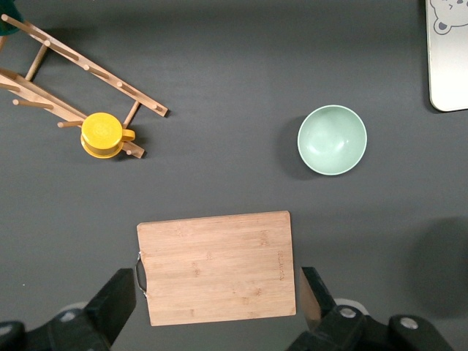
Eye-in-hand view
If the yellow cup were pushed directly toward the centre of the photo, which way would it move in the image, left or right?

right

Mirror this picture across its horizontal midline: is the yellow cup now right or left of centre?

left

